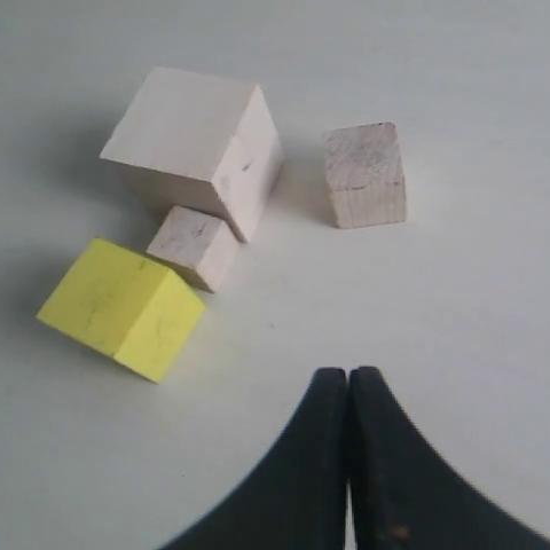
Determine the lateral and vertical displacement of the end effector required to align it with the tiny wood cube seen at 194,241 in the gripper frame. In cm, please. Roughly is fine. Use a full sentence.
The alignment correction needed for the tiny wood cube seen at 194,241 in the gripper's own frame is 9cm left and 5cm down.

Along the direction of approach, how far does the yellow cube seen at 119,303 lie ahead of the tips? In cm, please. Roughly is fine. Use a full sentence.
Counting only the direction the gripper points, the yellow cube seen at 119,303 is ahead of the jaw tips by 20cm.

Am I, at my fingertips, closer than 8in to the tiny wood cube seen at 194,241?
No.

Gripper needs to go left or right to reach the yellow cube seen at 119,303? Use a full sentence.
With the gripper as reference, the yellow cube seen at 119,303 sits to the left.

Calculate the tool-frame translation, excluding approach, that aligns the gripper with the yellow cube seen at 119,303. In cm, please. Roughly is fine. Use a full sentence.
The alignment correction needed for the yellow cube seen at 119,303 in the tool frame is 13cm left and 7cm down.

